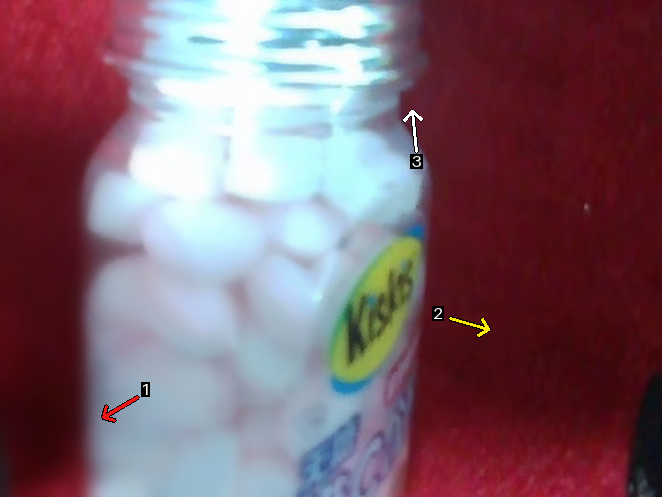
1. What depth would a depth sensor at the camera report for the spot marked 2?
Estimated at 0.129 meters.
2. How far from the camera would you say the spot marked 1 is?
It's 0.095 meters away.
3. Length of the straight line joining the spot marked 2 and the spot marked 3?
roughly 0.033 meters
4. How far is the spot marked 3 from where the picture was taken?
Around 0.117 meters.
